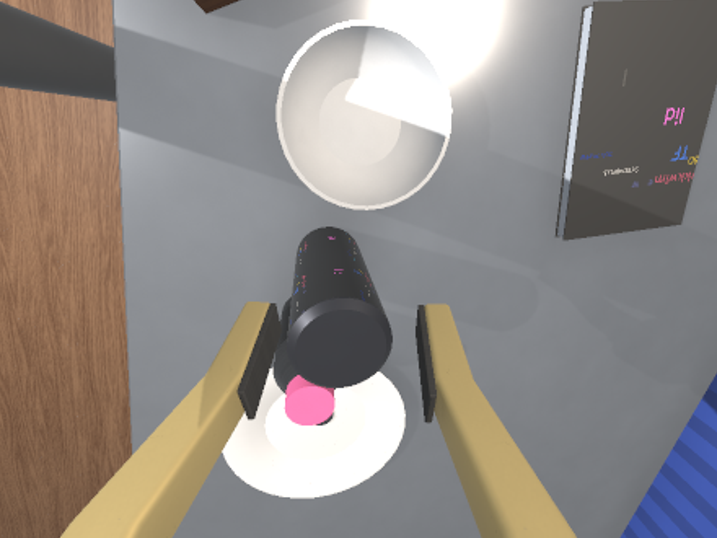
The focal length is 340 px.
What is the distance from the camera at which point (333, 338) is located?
0.549ft

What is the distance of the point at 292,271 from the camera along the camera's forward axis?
0.29 m

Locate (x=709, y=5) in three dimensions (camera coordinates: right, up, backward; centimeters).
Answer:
(27.2, 20.4, -24.2)

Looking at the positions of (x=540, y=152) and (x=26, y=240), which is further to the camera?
(x=26, y=240)

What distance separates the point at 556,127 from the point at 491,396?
0.926 feet

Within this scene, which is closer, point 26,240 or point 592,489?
point 592,489

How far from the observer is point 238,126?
246 mm

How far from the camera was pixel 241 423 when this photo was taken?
0.33 metres

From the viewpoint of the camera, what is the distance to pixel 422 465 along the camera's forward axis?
0.41 m

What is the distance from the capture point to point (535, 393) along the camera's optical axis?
0.39m

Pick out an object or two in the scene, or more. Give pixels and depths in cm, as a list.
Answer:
- plate (318, 449): 37.0 cm
- can (334, 313): 16.2 cm
- bowl (364, 114): 25.0 cm
- book (639, 111): 26.7 cm

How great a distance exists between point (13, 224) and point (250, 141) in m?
0.98

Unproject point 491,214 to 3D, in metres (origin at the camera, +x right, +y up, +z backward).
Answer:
(0.119, 0.049, -0.298)

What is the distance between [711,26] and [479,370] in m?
0.35

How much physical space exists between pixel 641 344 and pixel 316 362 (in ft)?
1.34

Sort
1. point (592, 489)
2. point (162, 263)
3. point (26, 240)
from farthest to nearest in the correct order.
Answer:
point (26, 240) → point (592, 489) → point (162, 263)

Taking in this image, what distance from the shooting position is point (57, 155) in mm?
822

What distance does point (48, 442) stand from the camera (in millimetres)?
1123
